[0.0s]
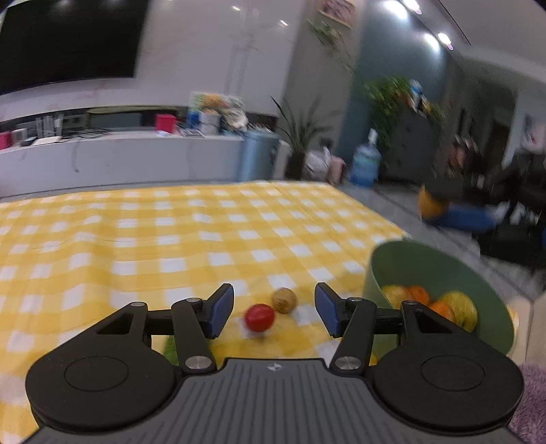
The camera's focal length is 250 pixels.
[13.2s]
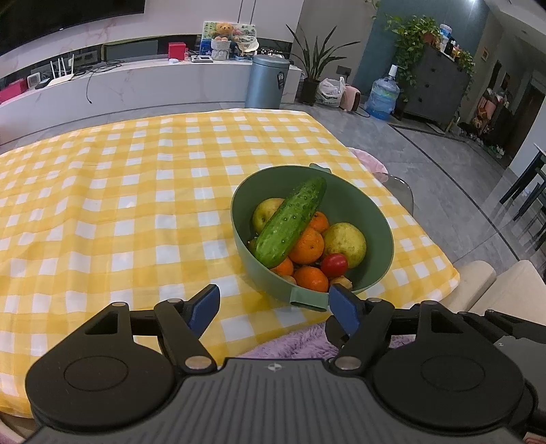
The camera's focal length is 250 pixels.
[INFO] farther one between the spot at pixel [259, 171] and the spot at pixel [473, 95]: spot at pixel [473, 95]
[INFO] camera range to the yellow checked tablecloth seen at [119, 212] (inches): 12.8
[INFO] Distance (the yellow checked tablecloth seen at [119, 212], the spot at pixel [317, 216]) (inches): 11.3
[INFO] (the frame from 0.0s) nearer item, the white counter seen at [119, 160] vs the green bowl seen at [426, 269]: green bowl
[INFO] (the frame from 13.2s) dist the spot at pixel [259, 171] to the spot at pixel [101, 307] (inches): 10.0
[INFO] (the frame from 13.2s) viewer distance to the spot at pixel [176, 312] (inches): 3.4
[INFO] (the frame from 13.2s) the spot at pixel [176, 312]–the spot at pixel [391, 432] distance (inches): 3.2
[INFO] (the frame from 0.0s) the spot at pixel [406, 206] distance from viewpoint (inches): 86.5
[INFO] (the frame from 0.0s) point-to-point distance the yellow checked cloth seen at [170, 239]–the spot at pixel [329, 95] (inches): 88.9
